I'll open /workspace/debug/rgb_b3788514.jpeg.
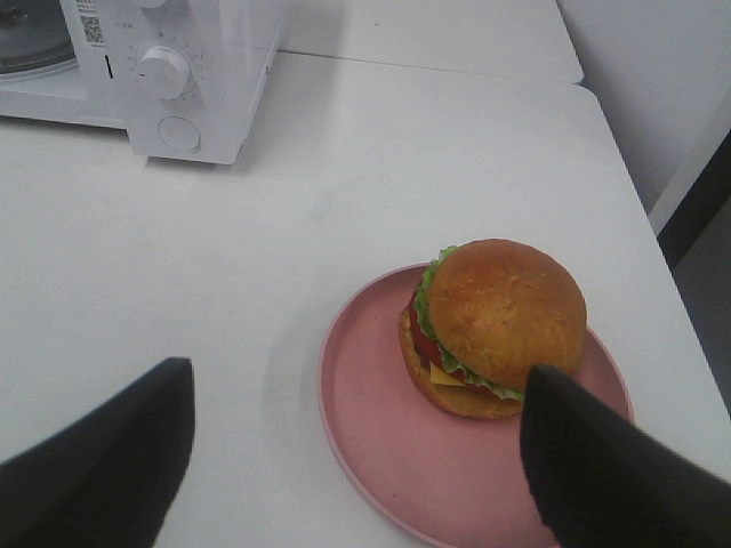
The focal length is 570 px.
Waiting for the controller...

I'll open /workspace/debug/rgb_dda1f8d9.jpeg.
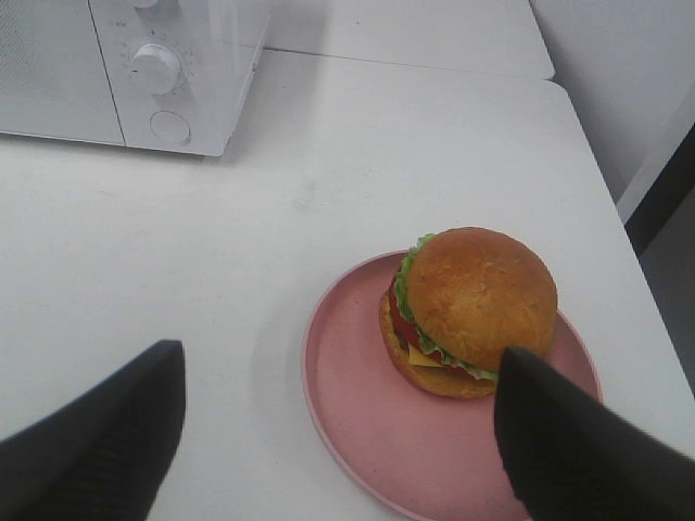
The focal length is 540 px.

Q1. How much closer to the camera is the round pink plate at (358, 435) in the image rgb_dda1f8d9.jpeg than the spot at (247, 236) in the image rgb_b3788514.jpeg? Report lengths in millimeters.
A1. 128 millimetres

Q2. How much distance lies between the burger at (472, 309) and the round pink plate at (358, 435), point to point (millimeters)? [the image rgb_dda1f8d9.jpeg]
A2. About 111 millimetres

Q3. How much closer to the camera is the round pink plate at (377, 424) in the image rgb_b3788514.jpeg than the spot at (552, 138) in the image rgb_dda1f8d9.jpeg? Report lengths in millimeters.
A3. 232 millimetres

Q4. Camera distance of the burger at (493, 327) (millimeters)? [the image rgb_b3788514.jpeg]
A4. About 326 millimetres

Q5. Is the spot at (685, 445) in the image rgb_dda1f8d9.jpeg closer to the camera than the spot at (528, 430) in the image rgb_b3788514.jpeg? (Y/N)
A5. N

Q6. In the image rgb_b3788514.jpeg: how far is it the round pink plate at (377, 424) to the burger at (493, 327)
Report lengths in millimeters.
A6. About 102 millimetres

